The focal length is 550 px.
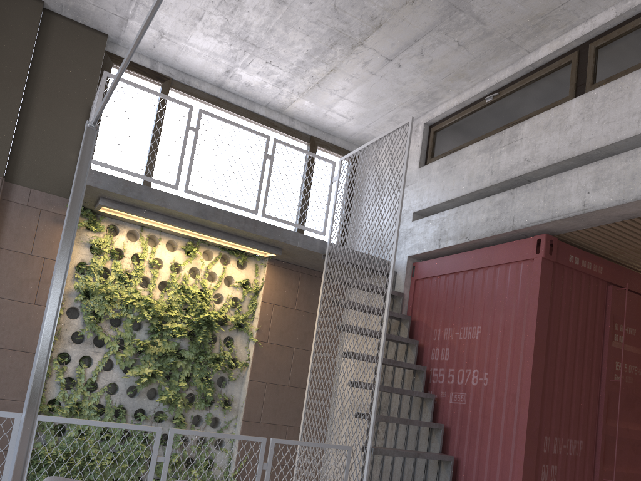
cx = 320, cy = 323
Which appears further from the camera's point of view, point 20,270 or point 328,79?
point 328,79

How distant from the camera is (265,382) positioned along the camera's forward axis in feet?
22.8

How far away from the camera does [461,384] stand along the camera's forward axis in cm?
566

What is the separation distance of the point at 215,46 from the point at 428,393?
452 cm

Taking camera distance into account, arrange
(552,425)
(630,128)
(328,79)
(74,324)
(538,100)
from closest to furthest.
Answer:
(630,128)
(552,425)
(538,100)
(74,324)
(328,79)

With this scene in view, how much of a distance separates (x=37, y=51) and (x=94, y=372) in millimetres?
3497

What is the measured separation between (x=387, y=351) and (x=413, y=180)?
217 centimetres

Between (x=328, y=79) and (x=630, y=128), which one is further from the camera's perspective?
(x=328, y=79)

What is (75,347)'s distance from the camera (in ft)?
19.8

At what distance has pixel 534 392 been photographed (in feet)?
16.1

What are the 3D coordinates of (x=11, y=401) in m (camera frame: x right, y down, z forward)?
(-3.14, 0.79, 5.59)

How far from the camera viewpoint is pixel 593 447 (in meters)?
5.34

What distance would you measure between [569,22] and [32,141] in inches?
215

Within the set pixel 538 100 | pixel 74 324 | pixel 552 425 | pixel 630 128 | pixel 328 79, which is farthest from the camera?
pixel 328 79

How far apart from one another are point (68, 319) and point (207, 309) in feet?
5.08

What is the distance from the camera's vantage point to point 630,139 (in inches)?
175

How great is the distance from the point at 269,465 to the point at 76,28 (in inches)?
205

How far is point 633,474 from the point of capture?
557 cm

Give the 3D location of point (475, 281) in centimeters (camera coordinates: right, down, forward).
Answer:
(163, -44, 578)

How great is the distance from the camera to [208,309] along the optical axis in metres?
6.81

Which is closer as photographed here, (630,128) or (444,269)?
(630,128)

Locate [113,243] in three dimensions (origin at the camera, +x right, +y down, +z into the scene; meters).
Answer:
(-2.36, -0.91, 6.27)

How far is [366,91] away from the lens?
6.65 meters
